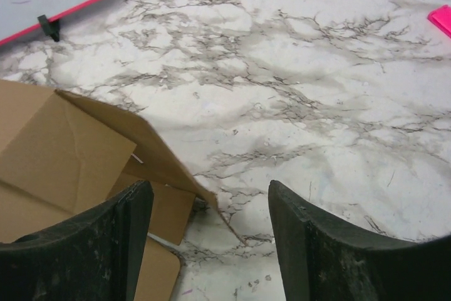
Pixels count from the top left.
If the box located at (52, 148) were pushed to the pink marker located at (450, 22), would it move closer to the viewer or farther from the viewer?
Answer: farther
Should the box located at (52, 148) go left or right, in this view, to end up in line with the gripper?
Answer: right
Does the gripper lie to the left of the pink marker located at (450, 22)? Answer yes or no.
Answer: yes
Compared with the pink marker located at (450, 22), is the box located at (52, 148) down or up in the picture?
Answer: down
